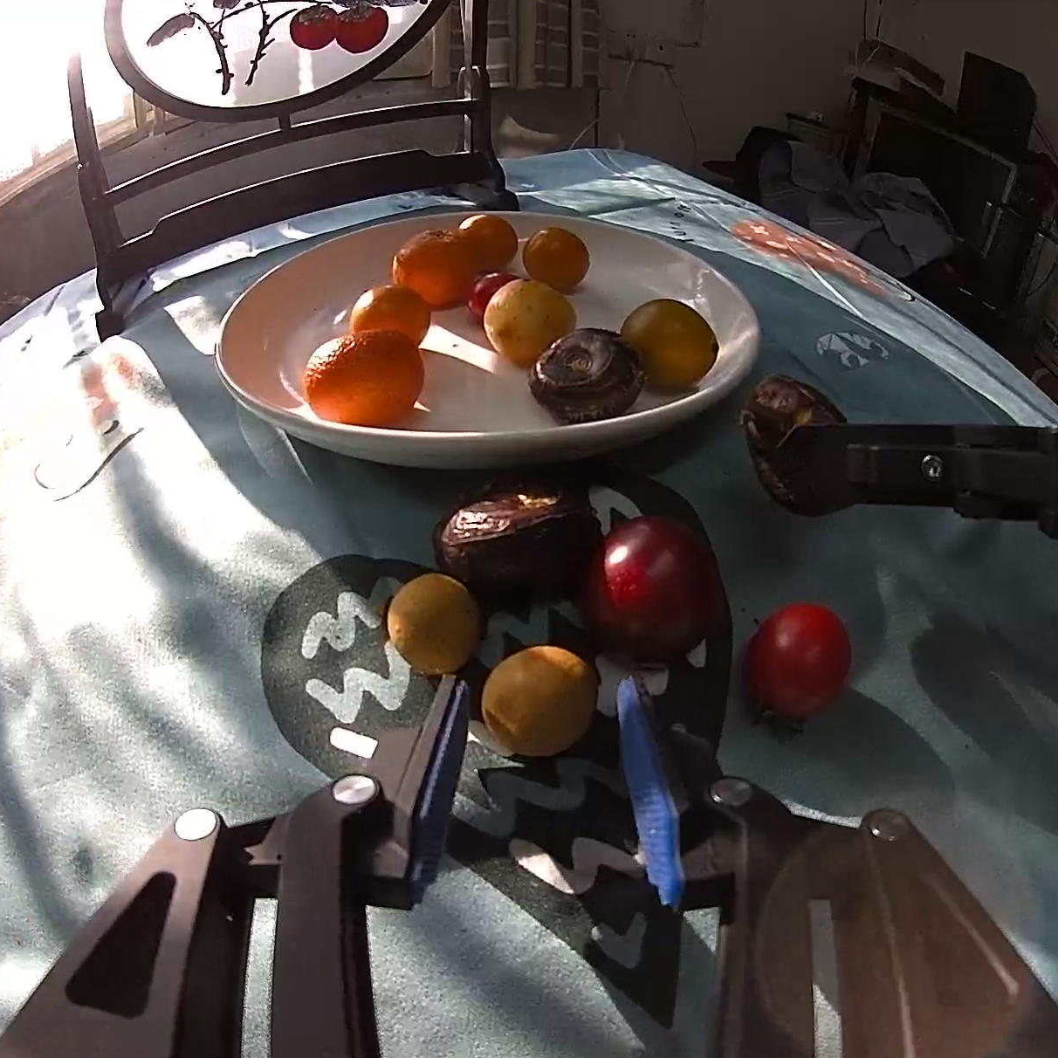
(1) Would the red tomato at (795, 657) sit on the right once the photo is rotated through 180 degrees?
Solution: No.
(2) If the arm carries something sideways from the red tomato at (795, 657) to the wrinkled brown fruit at (518, 541), which direction does it move across the picture, left or right?
Solution: Left.
